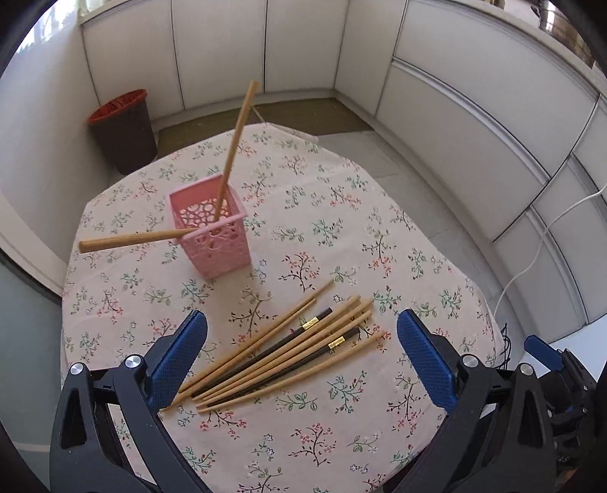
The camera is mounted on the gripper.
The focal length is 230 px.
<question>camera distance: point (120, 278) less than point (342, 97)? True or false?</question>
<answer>True.</answer>
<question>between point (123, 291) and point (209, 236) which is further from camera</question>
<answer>point (123, 291)</answer>
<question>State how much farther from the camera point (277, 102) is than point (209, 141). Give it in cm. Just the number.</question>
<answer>66.9</answer>
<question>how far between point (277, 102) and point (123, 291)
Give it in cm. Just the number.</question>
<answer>119.0</answer>
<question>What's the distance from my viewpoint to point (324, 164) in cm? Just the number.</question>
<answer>43.3</answer>
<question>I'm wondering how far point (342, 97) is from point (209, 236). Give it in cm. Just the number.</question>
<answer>126.9</answer>
